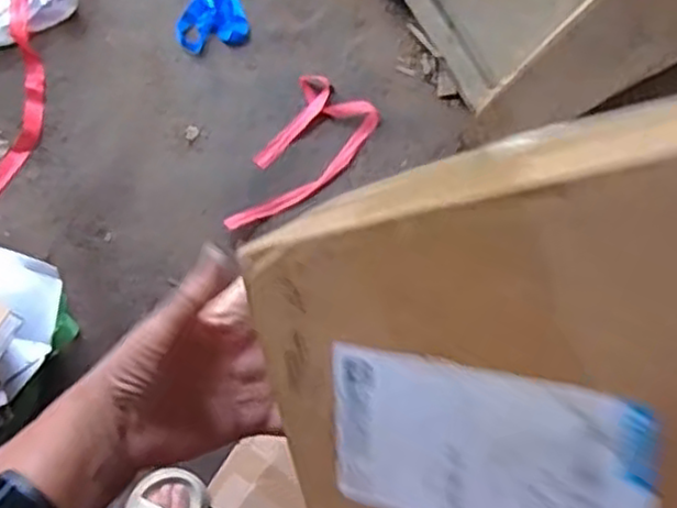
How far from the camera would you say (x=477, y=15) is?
120.3cm

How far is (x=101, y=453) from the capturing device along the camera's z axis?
1.342ft

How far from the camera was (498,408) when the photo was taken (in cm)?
34.9

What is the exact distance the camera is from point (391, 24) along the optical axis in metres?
1.384

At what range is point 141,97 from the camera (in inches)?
51.11

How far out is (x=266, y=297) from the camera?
38.1 cm

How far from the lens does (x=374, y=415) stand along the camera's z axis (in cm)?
37.0

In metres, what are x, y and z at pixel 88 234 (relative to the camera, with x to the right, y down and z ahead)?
(-0.420, -0.033, 1.242)

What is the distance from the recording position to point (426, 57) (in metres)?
1.371

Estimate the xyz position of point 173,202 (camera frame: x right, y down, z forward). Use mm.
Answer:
(-286, -89, 1287)

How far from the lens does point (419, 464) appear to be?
0.369 m
